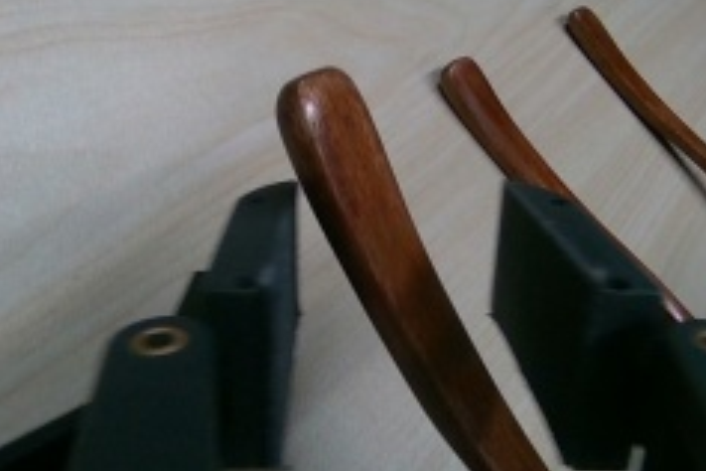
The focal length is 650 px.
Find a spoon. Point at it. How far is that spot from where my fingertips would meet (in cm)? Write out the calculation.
Where the fingertips would meet: pixel (398, 234), depth ≈ 11.4 cm
Spoon: pixel (332, 138), depth ≈ 8.0 cm
Ahead = object depth - fingertip depth = 8.0 - 11.4 = -3.4 cm
Right of the fingertips ≈ -1.1 cm
Down from the fingertips ≈ -1.4 cm
Straight-line distance = √(ahead² + right² + down²) = √((-3.4)² + (-1.1)² + (-1.4)²) = 3.8 cm
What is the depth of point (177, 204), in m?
0.131
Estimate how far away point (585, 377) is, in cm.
7.5
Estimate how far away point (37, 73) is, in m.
0.130
